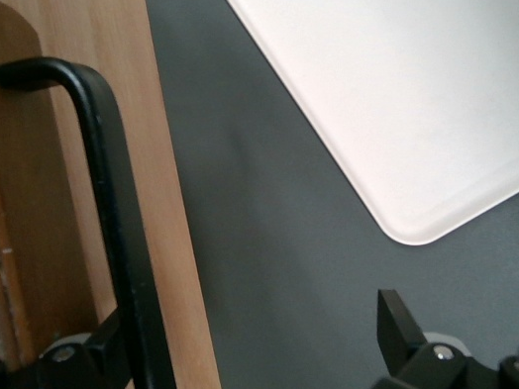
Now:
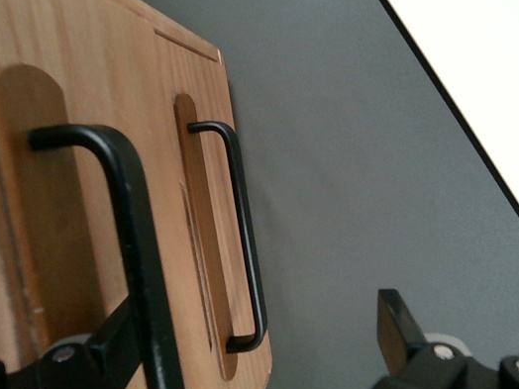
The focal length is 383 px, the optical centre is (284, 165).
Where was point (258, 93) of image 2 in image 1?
hidden
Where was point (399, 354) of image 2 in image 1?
on the gripper
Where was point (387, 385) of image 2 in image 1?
on the gripper
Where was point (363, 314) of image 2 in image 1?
[233, 313]
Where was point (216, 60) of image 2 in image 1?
hidden
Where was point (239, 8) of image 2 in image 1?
hidden
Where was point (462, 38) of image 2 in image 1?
[305, 41]
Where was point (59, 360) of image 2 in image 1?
on the gripper
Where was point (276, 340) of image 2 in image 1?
hidden
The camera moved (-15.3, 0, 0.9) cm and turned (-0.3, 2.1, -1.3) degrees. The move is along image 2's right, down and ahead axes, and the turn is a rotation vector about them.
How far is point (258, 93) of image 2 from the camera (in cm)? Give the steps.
Same point in image 1: hidden, so can't triangulate
Depth ≈ 38.4 cm
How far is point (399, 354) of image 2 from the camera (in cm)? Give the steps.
Same point in image 1: it moves with the camera, so can't triangulate
Depth ≈ 11.0 cm
